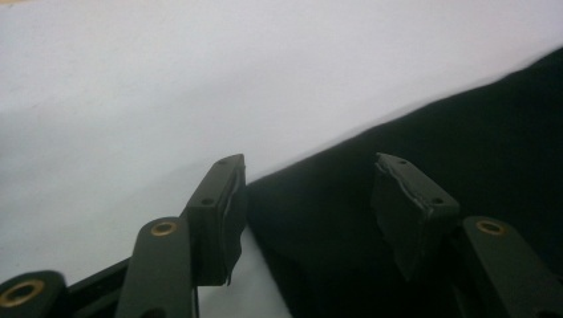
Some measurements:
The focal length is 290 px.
Prompt: How far is point <306, 277> away from point <68, 266>, in cm?
Response: 7.9

Prompt: How far from the camera would you say point <480, 126> is, in cm?
Response: 15.1

Prompt: Tell me the distance from the camera to point <306, 277>. Answer in cm.
Response: 8.4

Prompt: Point <84, 21> — depth, in cm?
Response: 15.8

Prompt: Tell me the depth offset from point <377, 117> to point <391, 51>. Answer in cm.
Response: 3.1

Prompt: Is it point <441, 199> or point <68, 266> that's closer to the camera?
Response: point <441, 199>

